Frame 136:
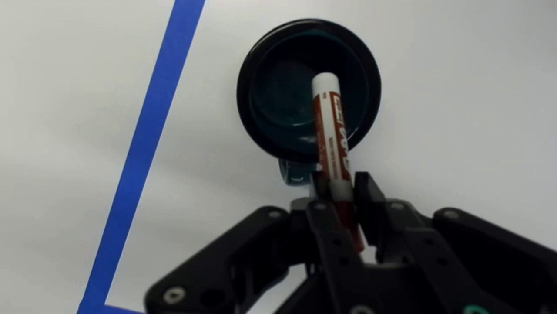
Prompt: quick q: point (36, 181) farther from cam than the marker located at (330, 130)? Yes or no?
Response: yes

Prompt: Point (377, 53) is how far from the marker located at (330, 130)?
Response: roughly 15.9 cm

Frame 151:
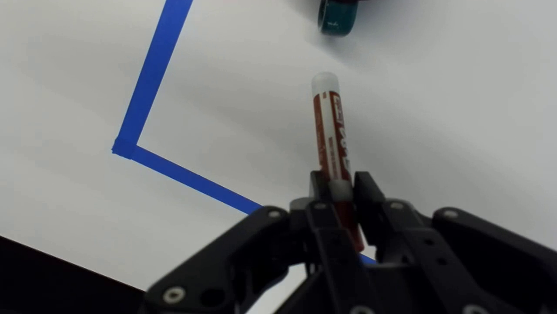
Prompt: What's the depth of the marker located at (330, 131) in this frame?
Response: roughly 18.5 cm

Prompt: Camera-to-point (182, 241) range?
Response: roughly 47.2 cm

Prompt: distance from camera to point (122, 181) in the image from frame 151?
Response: roughly 42.7 cm

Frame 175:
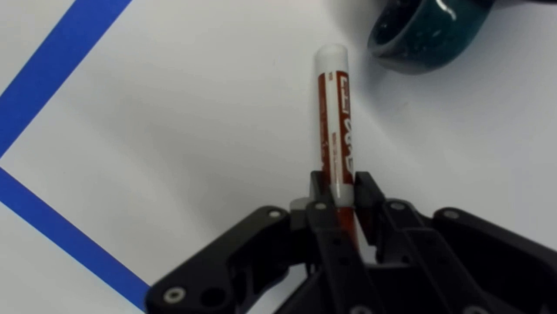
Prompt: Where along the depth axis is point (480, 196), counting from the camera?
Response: roughly 22.0 cm

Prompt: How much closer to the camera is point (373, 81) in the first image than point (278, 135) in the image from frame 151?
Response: 15.3 cm

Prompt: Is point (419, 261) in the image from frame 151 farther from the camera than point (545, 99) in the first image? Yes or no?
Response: no

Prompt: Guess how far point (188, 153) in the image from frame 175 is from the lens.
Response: roughly 21.7 cm

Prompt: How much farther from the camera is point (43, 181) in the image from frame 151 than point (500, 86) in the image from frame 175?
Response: 23.8 cm

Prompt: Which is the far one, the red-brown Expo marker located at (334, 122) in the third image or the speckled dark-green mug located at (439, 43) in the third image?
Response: the red-brown Expo marker

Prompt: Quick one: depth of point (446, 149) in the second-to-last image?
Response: roughly 37.5 cm

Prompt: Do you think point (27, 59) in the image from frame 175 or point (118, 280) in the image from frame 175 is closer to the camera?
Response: point (27, 59) in the image from frame 175

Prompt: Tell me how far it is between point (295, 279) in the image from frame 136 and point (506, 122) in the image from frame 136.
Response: roughly 29.0 cm

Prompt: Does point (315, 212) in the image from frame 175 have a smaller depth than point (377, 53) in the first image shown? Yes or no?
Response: yes

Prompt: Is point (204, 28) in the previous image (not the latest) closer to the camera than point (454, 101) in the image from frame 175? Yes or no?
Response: no

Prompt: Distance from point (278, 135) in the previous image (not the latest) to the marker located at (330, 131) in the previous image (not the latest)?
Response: roughly 19.8 cm

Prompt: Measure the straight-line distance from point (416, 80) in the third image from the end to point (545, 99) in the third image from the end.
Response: roughly 14.8 cm

